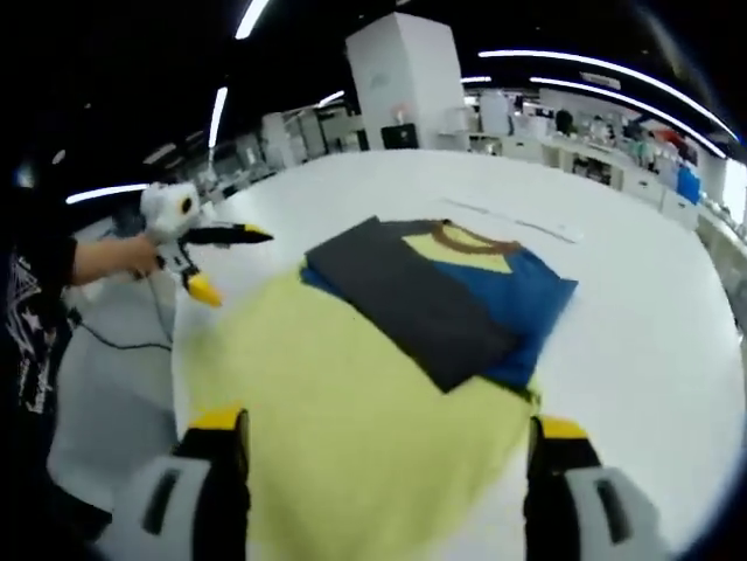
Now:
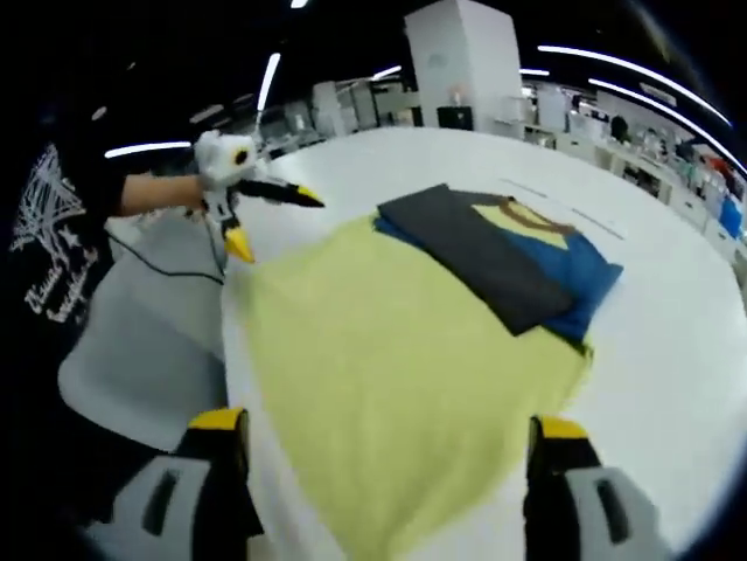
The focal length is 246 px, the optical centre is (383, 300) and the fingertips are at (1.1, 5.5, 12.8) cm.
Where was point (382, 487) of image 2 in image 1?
[327, 538]
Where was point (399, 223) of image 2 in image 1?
[324, 273]
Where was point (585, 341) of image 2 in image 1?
[530, 387]
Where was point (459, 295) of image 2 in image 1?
[384, 350]
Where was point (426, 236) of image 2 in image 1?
[350, 285]
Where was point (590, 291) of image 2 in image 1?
[538, 320]
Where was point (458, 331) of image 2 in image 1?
[381, 395]
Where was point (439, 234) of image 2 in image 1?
[363, 280]
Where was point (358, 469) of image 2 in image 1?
[303, 521]
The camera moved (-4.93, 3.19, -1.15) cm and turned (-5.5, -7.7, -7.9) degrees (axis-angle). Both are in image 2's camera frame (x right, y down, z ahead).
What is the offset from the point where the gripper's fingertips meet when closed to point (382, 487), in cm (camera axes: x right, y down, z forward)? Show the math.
Match in image 1: (327, 538)
Lens distortion: too large to triangulate
Depth: about 12.2 cm
Right of the camera: about -0.1 cm
Down from the camera: about 11.8 cm
Offset = (right, down, depth) - fingertips = (-0.1, 11.8, 12.2) - (1.1, 5.5, 12.8) = (-1.2, 6.3, -0.6) cm
If I closed now, would that point be between the fingertips? no
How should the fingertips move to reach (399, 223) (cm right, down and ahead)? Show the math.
Match in image 1: (324, 273)
Lens distortion: small
Without the rotation = (324, 273) rotated by (5.5, 7.7, 7.9) degrees = (363, 244)
Parallax in x = 363 - 399 = -36 px
Pixels from centre = 363 - 383 = -20 px
Depth = (focal length * move right - pixels from centre * move ahead) / parallax = (246 * (-4.93) - (-20) * (-1.15)) / (-36) = (-1212.78 - 23) / (-36) = -1235.78 / (-36) = 34.3 cm
Right of the camera: about 2.3 cm
Down from the camera: about -11.1 cm
Offset = (right, down, depth) - fingertips = (2.3, -11.1, 34.3) - (1.1, 5.5, 12.8) = (1.2, -16.6, 21.5) cm
If I closed now, would that point be between the fingertips? no
